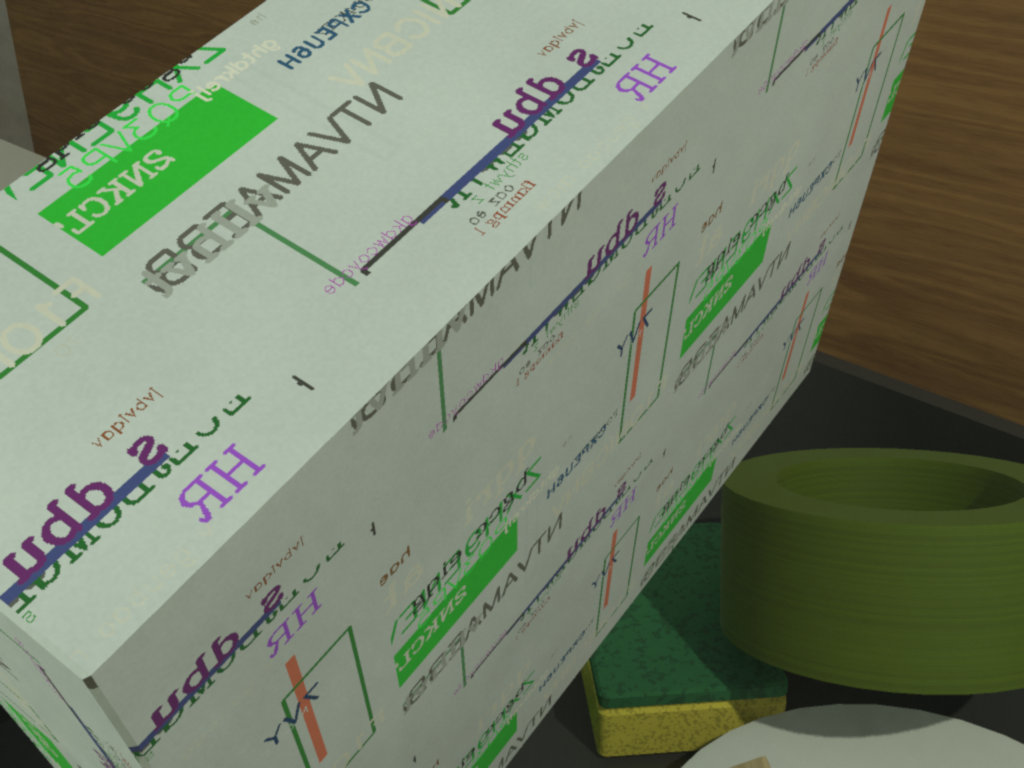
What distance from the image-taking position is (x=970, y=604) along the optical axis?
345mm

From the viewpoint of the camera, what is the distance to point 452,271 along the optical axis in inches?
6.29

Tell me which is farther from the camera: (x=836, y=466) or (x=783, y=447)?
(x=783, y=447)

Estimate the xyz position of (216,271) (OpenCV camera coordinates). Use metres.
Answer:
(-0.038, -0.014, 0.160)

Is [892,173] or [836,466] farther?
[892,173]

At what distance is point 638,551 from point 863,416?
212 millimetres

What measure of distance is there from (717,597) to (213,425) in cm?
31.6

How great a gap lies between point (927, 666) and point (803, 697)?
8.8 centimetres

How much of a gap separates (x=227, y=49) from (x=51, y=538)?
83 mm

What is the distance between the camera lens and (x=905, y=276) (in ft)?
2.510

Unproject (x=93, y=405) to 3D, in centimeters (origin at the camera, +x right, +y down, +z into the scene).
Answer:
(-4.9, 0.3, 14.7)

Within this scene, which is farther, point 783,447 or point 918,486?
point 783,447

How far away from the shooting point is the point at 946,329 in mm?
758

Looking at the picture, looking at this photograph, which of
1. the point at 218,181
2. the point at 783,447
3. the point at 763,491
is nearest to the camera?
the point at 218,181

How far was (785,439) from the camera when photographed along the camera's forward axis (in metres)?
0.521

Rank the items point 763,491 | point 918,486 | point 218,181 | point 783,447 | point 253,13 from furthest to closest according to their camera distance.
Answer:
point 783,447 > point 918,486 > point 763,491 > point 253,13 > point 218,181

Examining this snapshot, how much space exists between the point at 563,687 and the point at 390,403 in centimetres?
17.7

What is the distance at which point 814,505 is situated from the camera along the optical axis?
36.6cm

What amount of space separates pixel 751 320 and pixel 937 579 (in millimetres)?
110

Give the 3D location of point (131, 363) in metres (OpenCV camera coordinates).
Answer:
(-0.046, -0.002, 0.151)

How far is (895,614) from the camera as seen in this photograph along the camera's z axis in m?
0.347

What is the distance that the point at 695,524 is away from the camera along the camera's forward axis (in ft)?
1.561

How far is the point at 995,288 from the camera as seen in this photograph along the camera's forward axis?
0.726m
